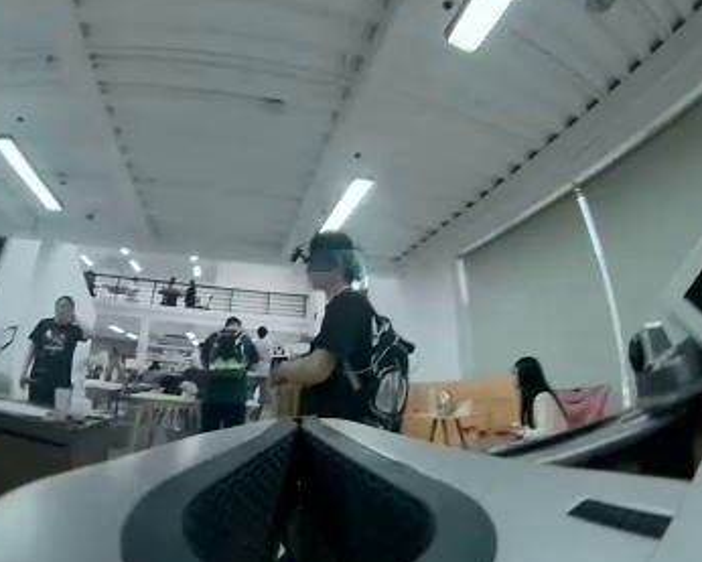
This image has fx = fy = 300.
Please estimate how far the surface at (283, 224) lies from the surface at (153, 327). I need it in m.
2.42
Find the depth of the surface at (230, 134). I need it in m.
2.26
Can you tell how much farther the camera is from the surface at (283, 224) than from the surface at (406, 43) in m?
2.15
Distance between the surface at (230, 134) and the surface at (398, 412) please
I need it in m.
2.37
